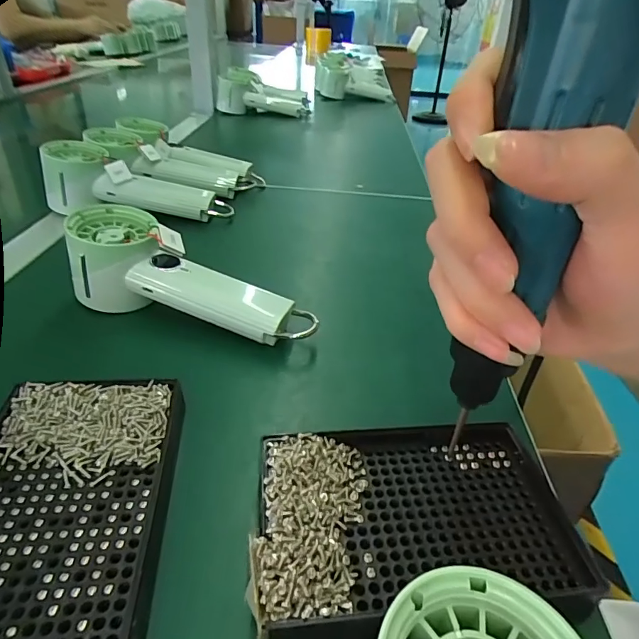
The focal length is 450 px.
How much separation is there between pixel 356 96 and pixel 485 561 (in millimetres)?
1153

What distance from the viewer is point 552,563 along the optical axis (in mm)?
199

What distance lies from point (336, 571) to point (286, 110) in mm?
921

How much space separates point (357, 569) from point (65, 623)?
11.3 cm

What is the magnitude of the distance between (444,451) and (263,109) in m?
0.869

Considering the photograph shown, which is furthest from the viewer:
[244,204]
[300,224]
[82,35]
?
[82,35]

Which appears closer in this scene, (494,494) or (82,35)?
(494,494)

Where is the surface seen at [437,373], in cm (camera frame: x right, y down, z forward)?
(8.0, 3.7, 30.9)

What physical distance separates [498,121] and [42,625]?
0.238 meters

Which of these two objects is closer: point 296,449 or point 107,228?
point 296,449

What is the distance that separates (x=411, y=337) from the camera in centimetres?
34.4

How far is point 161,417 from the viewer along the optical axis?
0.245 meters

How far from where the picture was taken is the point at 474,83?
0.147m

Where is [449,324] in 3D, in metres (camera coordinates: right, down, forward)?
(0.052, 0.002, 0.181)

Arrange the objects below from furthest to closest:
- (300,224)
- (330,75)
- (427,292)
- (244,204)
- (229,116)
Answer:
(330,75), (229,116), (244,204), (300,224), (427,292)

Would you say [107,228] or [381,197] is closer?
[107,228]

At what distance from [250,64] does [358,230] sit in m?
2.014

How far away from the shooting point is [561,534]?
0.210 m

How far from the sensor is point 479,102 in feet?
0.472

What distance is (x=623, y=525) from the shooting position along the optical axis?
3.530ft

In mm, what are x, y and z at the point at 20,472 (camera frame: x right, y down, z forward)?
(-143, 74, 218)

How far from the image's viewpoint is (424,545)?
0.663 ft

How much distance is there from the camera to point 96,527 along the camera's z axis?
199 mm
